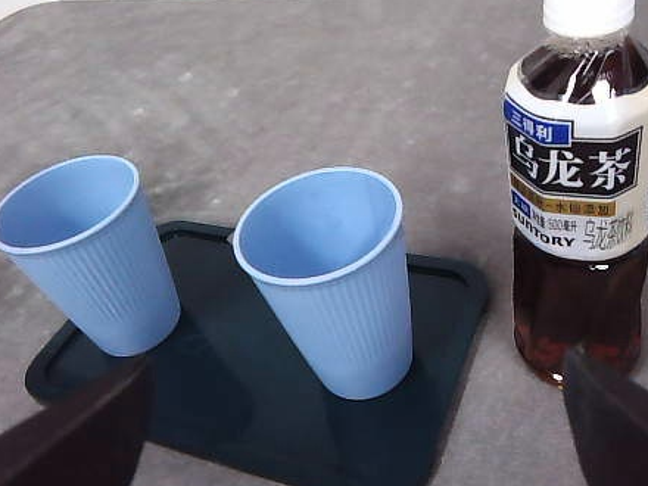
The TCP must translate sideways to align with the tray at x=245, y=416, by 6.2 centimetres left.
Projected onto the approach axis, the distance from the fingertips to the tray at x=245, y=416 comes to 19.6 centimetres.
